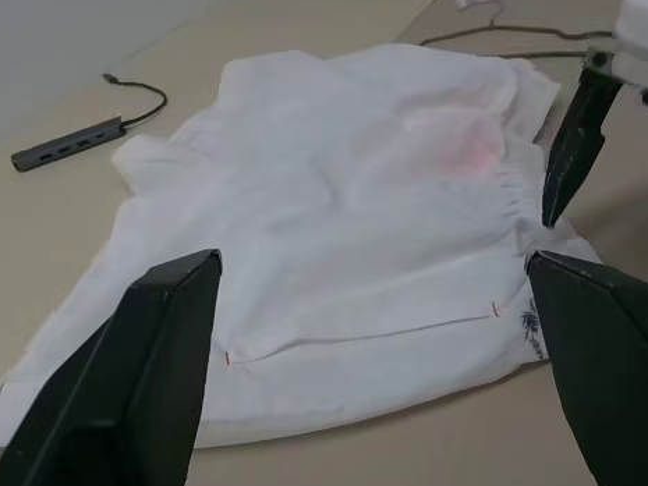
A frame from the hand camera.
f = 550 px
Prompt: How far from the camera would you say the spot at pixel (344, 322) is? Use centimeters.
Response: 29.7

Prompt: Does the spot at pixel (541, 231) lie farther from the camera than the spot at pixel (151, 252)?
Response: No.

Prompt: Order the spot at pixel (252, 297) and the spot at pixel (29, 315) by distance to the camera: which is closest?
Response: spot at pixel (252, 297)

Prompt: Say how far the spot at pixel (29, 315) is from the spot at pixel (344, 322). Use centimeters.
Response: 23.1

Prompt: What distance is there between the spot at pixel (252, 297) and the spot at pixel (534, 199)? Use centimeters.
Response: 18.4

